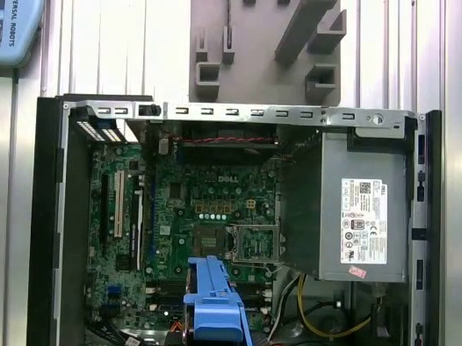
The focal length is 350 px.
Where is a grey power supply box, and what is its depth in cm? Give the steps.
Location: (350, 212)
Opposite edges: (343, 280), (347, 136)
Apparent size = √((347 − 343)² + (280 − 136)²) = 144 px
Actual size ≈ 13.2 cm
Depth = focal length × actual size ÷ apparent size = 350 × 13.2 ÷ 144 = 32.1 cm
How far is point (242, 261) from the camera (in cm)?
45.0
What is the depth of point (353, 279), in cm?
31.5
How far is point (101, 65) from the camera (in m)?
0.49
